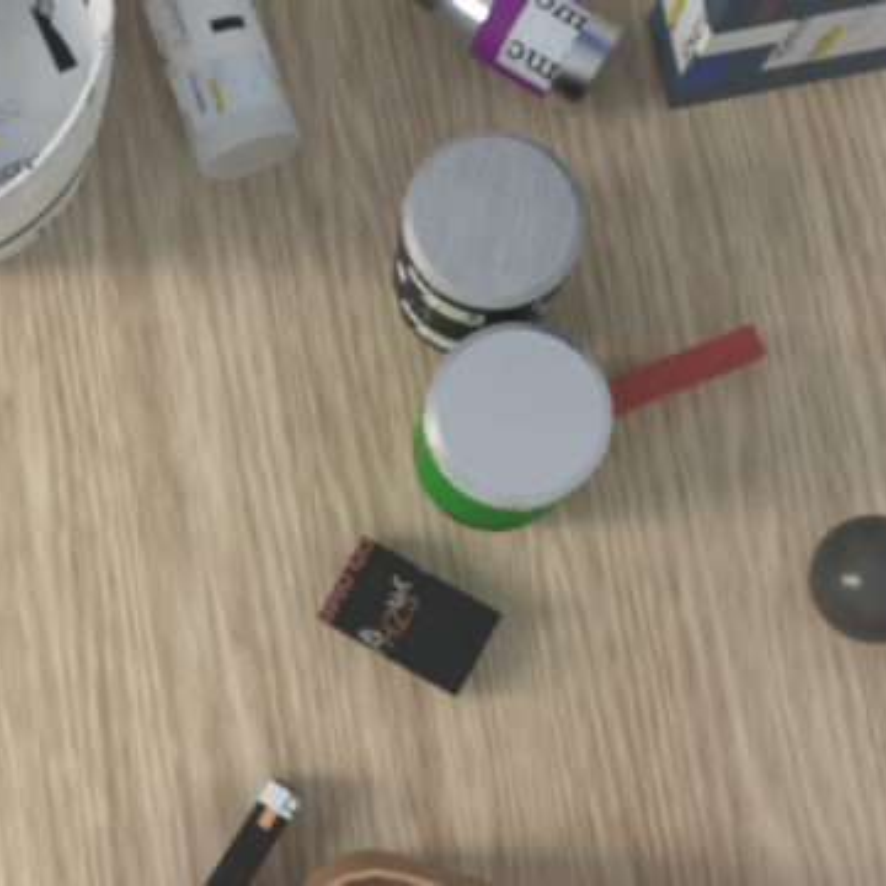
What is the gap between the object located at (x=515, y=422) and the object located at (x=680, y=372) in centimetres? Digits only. 0.4
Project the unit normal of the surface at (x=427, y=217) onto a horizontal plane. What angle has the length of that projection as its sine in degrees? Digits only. 1
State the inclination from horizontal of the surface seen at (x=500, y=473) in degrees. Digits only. 0
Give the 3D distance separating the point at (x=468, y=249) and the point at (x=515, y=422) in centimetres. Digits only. 7.2
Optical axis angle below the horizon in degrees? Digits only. 81
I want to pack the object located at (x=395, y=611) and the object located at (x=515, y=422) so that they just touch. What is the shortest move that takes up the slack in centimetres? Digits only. 2.8
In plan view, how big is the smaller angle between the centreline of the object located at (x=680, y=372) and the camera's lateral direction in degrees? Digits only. 22
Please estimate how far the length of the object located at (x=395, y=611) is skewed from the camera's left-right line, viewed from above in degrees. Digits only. 29
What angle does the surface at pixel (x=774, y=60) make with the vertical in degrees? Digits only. 0
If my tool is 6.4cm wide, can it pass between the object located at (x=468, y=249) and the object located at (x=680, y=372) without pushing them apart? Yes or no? No.
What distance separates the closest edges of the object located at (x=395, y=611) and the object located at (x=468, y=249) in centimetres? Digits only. 9.3
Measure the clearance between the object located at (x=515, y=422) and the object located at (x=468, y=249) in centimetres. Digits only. 0.6
